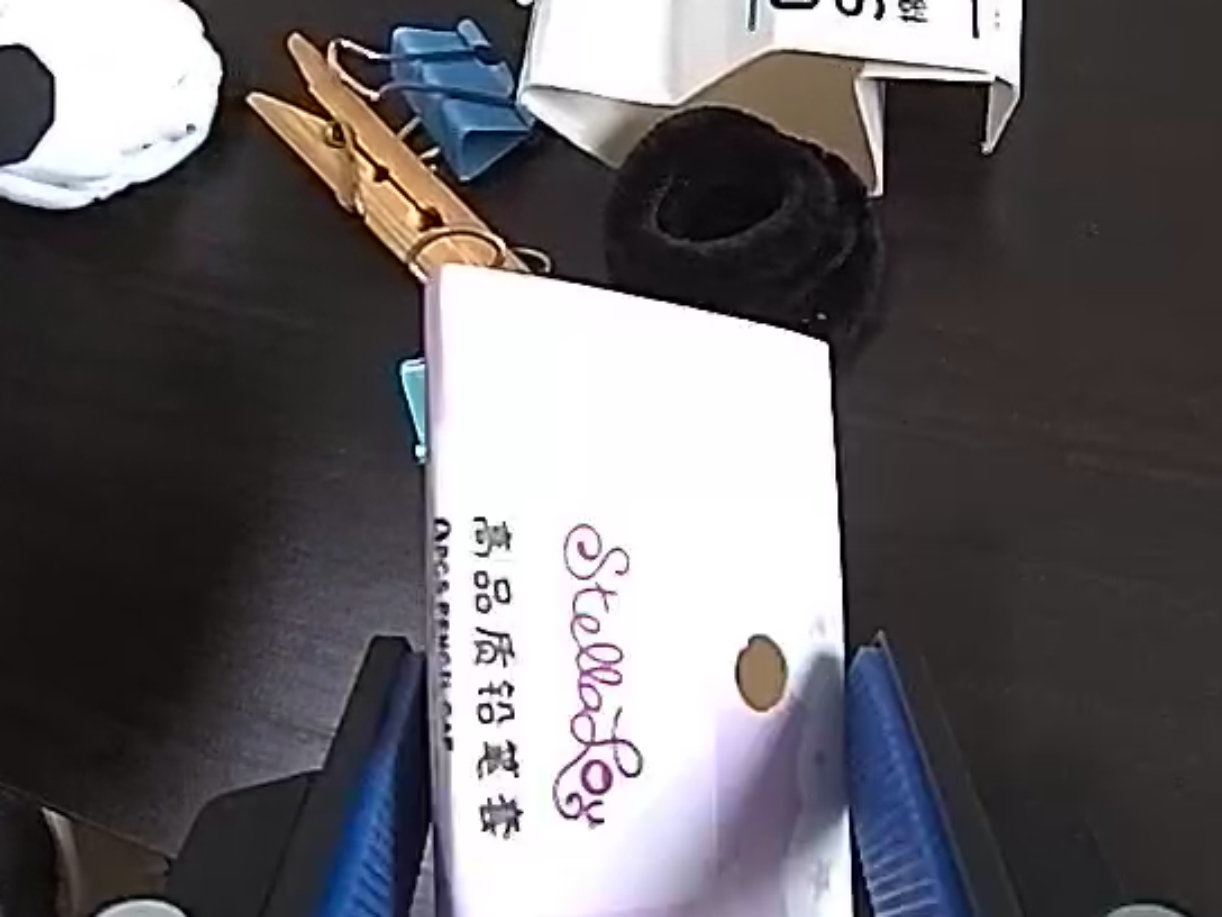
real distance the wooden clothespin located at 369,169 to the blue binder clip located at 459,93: 0.02 m.
